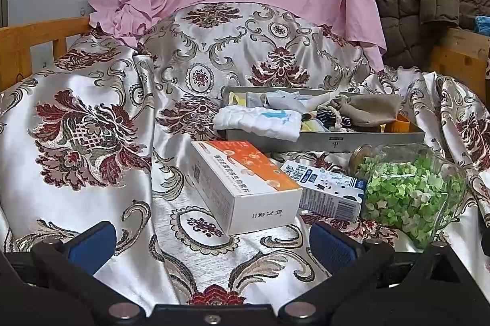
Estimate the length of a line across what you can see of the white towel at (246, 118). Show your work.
Real span: about 11.2 cm
Edge pixels: (217, 114), (300, 127)
Span in pixels = sqrt((300 - 217)^2 + (127 - 114)^2) = 84 px
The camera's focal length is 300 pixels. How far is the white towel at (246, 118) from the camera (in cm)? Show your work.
Depth = focal length * real span / span in pixels = 300 * 11.2 / 84 = 40.0 cm
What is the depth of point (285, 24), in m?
0.777
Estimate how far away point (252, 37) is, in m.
0.734
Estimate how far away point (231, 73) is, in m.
0.674
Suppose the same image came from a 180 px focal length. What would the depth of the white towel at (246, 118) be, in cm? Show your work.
Depth = focal length * real span / span in pixels = 180 * 11.2 / 84 = 24.0 cm
